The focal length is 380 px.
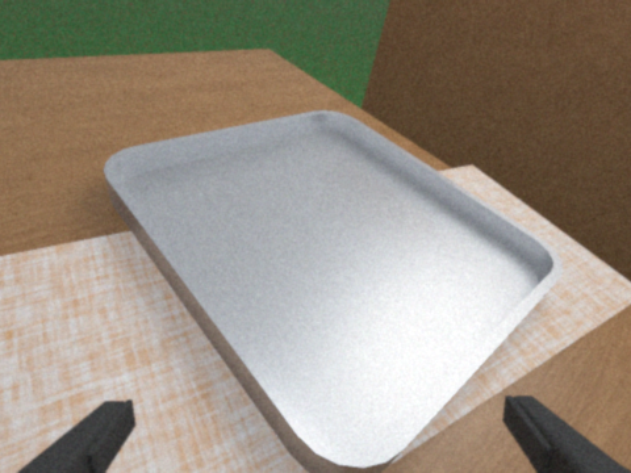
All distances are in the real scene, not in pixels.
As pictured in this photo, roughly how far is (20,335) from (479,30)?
0.764 metres

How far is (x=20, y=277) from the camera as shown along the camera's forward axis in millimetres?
245

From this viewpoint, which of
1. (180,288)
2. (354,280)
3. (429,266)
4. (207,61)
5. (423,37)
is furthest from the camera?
(423,37)

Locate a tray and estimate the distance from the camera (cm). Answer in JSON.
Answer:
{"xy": [331, 275], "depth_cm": 28.9}

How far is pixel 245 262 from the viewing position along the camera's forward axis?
0.931 ft

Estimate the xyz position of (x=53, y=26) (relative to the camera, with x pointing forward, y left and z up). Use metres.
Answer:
(2.255, 1.520, 1.218)

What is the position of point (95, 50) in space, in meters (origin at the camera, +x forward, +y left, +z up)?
(2.116, 1.200, 1.016)

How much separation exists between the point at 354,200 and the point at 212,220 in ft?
0.442

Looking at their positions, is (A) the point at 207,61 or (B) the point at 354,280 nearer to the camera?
(B) the point at 354,280

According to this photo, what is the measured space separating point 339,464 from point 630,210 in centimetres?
64.1

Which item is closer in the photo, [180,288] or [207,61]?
[180,288]

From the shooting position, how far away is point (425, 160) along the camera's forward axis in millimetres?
465

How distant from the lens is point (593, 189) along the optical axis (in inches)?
24.01

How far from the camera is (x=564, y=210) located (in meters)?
0.653

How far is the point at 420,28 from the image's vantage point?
753 millimetres

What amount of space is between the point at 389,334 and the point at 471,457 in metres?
0.082

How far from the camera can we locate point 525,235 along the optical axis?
1.112ft

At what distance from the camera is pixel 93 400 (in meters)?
0.199
